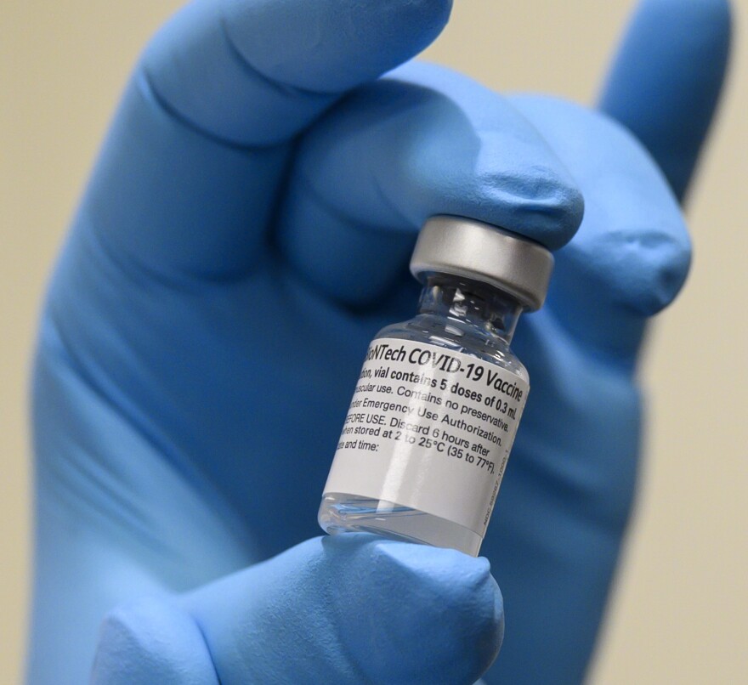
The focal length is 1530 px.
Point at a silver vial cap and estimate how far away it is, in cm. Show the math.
Position in the image: (484, 257)
Edge pixels: (419, 237), (550, 278)
Size in pixels = √((550 − 419)² + (278 − 237)²) = 137 px
True size ≈ 1.3 cm
Depth = focal length × true size ÷ size in pixels = 1530 × 1.3 ÷ 137 = 14.5 cm
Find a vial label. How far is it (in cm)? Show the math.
Position in the image: (428, 432)
Edge pixels: (338, 444), (518, 420)
Size in pixels = √((518 − 338)² + (444 − 420)²) = 182 px
True size ≈ 1.7 cm
Depth = focal length × true size ÷ size in pixels = 1530 × 1.7 ÷ 182 = 14.3 cm
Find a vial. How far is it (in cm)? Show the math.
Position in the image: (441, 394)
Edge pixels: (390, 537), (495, 226)
Size in pixels = √((495 − 390)² + (537 − 226)²) = 328 px
True size ≈ 3.2 cm
Depth = focal length × true size ÷ size in pixels = 1530 × 3.2 ÷ 328 = 14.9 cm
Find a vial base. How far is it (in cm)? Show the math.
Position in the image: (394, 523)
Edge pixels: (320, 506), (481, 541)
Size in pixels = √((481 − 320)² + (541 − 506)²) = 165 px
True size ≈ 1.6 cm
Depth = focal length × true size ÷ size in pixels = 1530 × 1.6 ÷ 165 = 14.8 cm
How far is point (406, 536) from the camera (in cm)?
14.7
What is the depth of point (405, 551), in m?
0.142
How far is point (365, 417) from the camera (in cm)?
14.8
